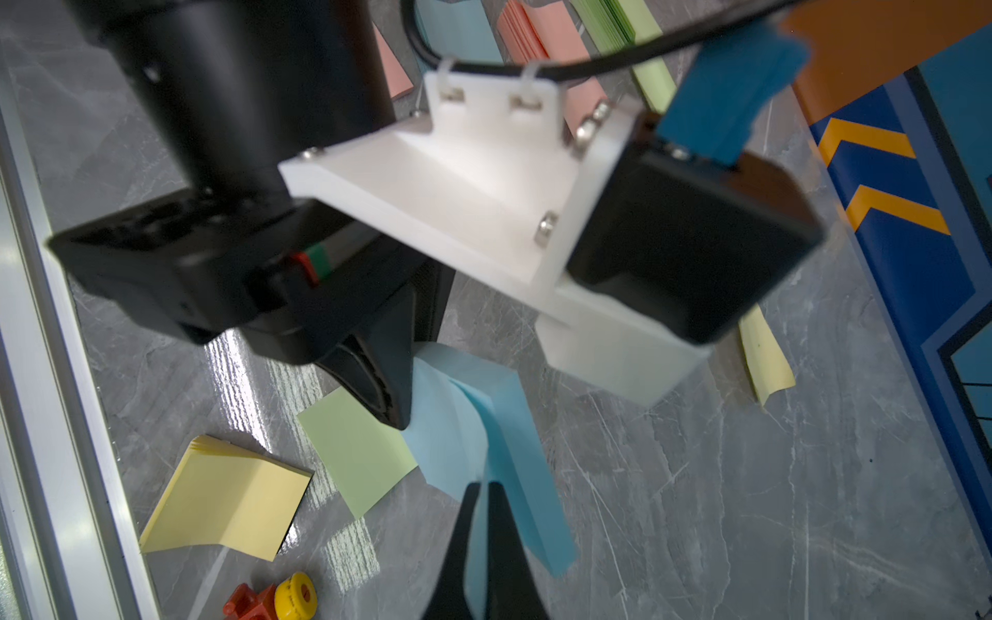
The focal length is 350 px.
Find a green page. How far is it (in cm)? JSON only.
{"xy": [363, 450], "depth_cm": 24.5}
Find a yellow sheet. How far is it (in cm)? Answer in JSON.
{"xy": [232, 496], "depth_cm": 22.7}
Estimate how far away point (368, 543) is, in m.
0.251
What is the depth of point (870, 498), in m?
0.358
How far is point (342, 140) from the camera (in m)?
0.081
